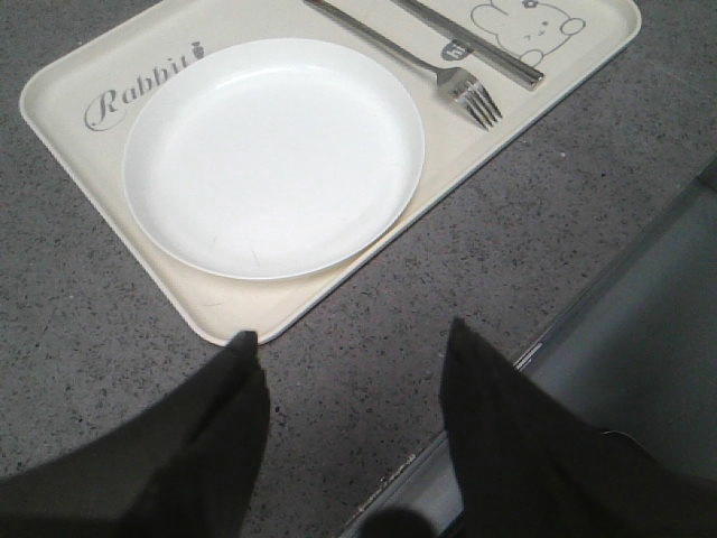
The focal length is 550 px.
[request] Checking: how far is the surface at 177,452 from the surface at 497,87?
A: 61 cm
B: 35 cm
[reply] B
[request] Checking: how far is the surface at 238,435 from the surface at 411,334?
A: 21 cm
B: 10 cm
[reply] A
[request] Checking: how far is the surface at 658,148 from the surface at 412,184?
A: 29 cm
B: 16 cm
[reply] B
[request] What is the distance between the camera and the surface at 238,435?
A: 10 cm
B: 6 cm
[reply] A
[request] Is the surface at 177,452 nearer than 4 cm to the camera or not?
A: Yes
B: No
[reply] B
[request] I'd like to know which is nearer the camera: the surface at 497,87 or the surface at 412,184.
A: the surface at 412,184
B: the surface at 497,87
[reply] A
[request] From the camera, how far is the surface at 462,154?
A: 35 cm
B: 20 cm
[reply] A
